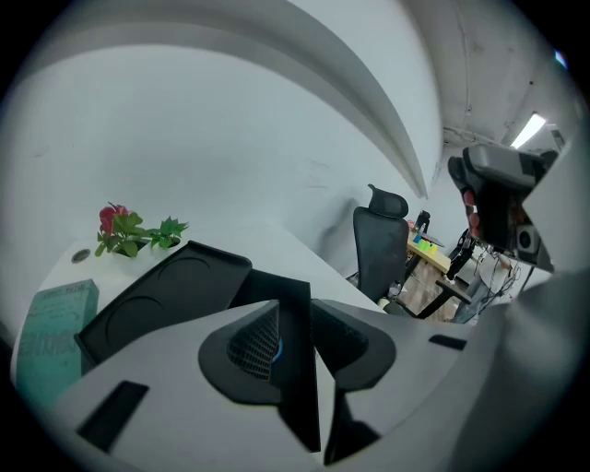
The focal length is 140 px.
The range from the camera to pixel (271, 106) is 354 millimeters.
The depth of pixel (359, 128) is 608 millimeters.
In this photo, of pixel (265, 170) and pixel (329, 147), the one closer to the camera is pixel (265, 170).
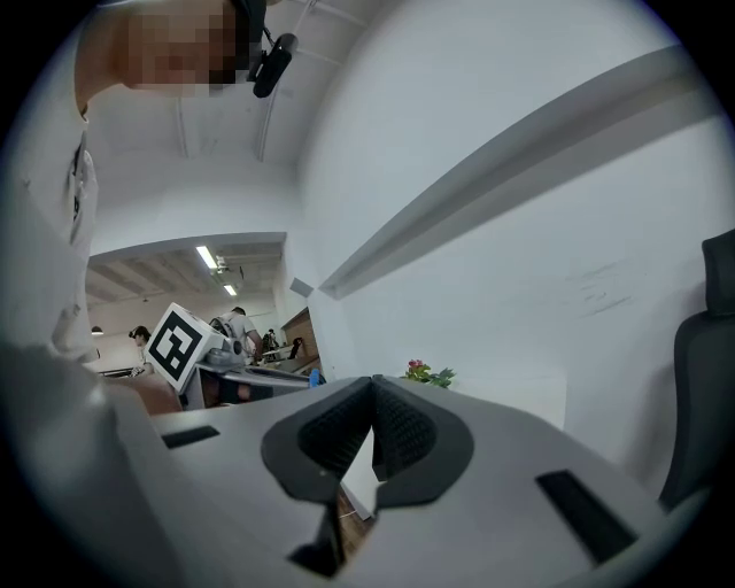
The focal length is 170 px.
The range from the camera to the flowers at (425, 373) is 612 millimeters.
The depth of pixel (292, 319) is 3267 millimeters.
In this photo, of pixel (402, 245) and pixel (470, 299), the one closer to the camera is pixel (470, 299).
